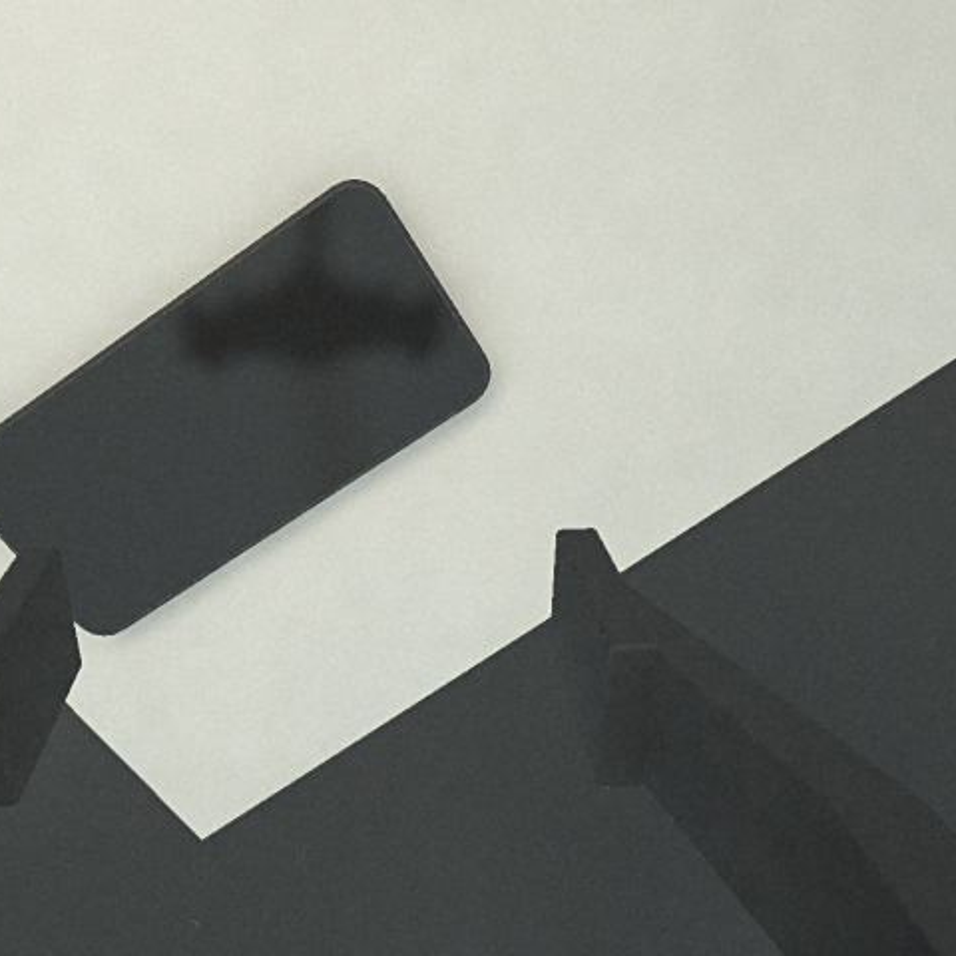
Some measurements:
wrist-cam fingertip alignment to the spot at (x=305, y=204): left by 6 millimeters and up by 49 millimeters
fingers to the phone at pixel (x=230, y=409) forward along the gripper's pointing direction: 124 millimeters
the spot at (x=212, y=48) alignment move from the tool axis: left by 31 millimeters and up by 90 millimeters
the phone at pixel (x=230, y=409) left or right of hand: left
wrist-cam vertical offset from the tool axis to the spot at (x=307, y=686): down by 112 millimeters
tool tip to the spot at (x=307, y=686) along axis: 124 millimeters
